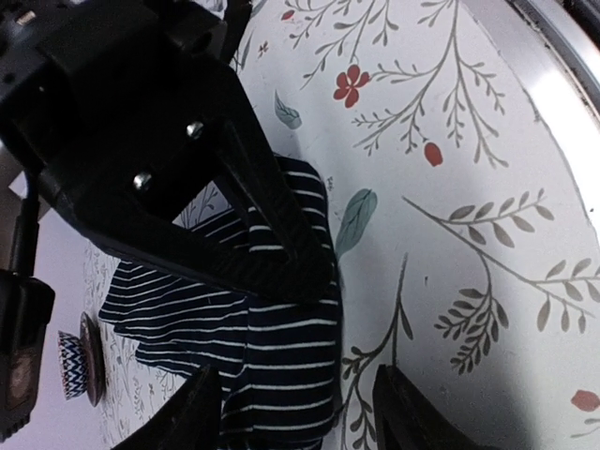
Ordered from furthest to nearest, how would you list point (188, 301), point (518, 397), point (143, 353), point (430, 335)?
point (143, 353) → point (188, 301) → point (430, 335) → point (518, 397)

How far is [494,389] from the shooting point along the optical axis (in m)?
0.070

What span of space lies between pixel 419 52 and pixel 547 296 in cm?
9.2

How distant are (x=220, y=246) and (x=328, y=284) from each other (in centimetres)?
3.9

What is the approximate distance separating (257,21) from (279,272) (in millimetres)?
174

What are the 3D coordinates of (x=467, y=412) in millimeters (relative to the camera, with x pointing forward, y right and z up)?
(74, 50, -57)

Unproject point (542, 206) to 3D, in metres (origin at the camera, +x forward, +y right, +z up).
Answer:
(0.069, 0.066, 0.004)

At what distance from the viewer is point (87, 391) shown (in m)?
0.391

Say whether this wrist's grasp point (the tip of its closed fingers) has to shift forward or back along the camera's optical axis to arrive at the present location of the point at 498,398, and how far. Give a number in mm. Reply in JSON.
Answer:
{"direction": "back", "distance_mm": 25}

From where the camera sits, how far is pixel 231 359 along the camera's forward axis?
0.138 m

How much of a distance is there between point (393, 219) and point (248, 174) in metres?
0.049

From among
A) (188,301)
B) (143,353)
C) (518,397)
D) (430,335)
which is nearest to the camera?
(518,397)

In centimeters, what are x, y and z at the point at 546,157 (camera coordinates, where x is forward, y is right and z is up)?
(6.9, 6.9, 1.7)

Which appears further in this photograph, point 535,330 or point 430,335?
point 430,335

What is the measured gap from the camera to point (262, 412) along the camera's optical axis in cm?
9.1

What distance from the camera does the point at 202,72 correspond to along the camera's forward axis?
88mm

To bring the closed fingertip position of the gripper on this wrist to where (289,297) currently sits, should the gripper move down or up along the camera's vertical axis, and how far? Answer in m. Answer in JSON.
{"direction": "up", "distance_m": 0.028}

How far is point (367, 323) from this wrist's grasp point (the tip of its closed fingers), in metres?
0.031

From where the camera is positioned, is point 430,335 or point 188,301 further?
point 188,301

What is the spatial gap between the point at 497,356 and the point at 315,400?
0.059 metres

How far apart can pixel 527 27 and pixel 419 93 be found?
0.046 metres

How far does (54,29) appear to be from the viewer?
49 millimetres

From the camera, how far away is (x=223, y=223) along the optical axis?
15.6cm

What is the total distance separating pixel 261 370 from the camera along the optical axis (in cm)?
9.6

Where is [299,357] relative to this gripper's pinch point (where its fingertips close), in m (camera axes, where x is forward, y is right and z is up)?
(0.004, 0.000, 0.007)

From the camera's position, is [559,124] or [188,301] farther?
[188,301]

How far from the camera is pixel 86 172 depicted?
0.068 meters
